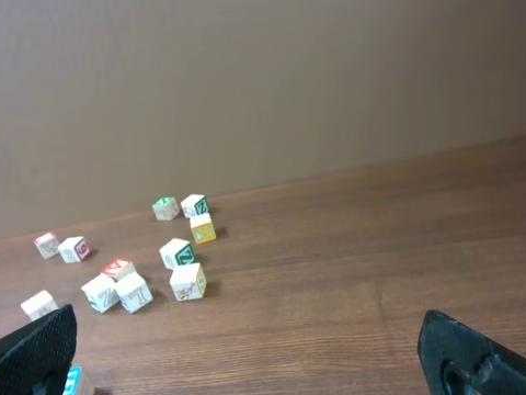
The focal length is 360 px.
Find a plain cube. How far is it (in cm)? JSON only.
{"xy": [189, 283], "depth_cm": 38.8}
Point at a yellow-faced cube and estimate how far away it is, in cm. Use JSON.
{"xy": [201, 221], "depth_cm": 51.2}
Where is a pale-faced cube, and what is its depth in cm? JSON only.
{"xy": [99, 290], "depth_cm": 40.7}
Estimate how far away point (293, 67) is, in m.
0.55
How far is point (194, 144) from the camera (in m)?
0.61
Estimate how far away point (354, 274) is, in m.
0.37
